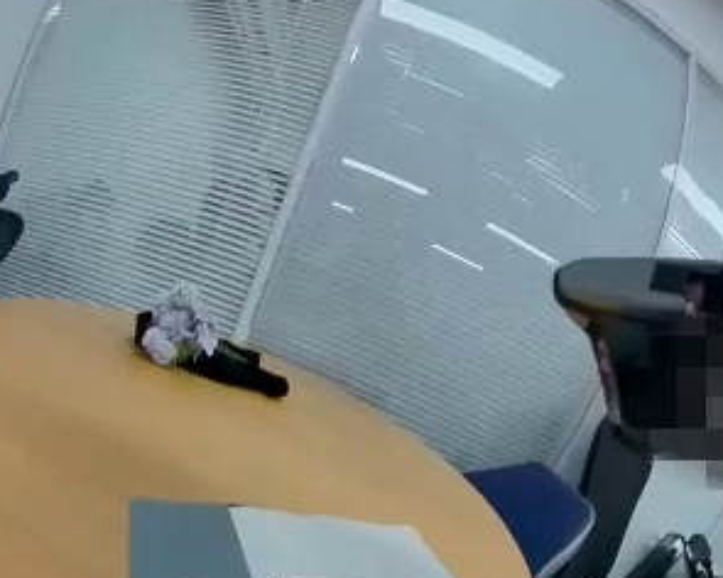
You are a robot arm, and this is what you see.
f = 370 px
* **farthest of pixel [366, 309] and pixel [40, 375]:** pixel [366, 309]
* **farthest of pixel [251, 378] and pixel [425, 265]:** pixel [425, 265]
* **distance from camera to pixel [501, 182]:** 114 centimeters
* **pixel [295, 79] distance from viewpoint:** 107 centimeters
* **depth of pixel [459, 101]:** 113 centimeters
